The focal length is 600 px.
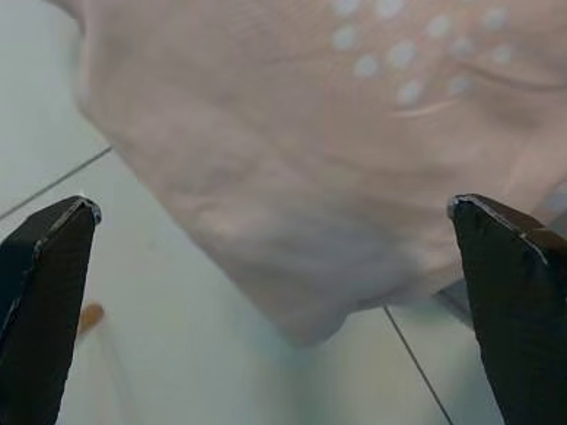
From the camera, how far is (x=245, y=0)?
0.619 feet

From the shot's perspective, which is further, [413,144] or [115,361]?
[115,361]

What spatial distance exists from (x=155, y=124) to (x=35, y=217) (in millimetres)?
127

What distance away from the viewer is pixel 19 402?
0.08 metres

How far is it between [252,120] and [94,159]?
0.60 meters

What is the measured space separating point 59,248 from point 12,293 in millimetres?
15

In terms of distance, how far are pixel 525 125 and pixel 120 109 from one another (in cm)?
14.3

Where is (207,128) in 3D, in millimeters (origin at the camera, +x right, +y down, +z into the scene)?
(-28, -31, 213)

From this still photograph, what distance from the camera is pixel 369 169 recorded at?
0.20 m

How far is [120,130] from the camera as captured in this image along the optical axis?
0.746 feet

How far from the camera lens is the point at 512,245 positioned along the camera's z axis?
0.310 ft

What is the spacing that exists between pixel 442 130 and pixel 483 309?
9.1cm

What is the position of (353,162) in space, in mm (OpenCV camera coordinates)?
(23, -17, 198)

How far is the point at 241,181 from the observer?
8.52 inches

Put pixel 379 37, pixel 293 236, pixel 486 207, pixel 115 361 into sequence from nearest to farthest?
pixel 486 207 < pixel 379 37 < pixel 293 236 < pixel 115 361

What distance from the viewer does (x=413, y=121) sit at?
18.7 cm

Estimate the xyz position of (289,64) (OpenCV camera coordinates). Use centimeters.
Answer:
(0.2, -4.9, 19.3)

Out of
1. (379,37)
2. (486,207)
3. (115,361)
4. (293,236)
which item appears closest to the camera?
(486,207)

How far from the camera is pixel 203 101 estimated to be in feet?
0.69

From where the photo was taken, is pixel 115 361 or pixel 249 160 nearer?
pixel 249 160

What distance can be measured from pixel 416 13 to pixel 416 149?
0.137ft

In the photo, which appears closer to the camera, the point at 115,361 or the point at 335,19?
the point at 335,19

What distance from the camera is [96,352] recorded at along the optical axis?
78.9 centimetres
